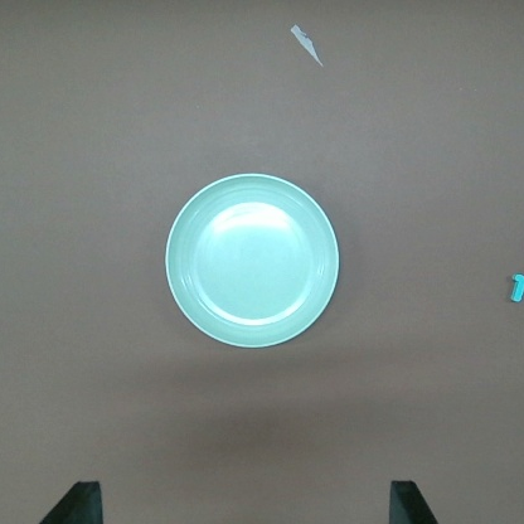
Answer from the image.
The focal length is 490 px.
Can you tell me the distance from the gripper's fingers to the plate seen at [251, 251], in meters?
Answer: 0.43
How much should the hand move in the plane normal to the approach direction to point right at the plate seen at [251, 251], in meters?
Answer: 0.02 to the left, 0.09 up
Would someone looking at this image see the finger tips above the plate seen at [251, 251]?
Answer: no
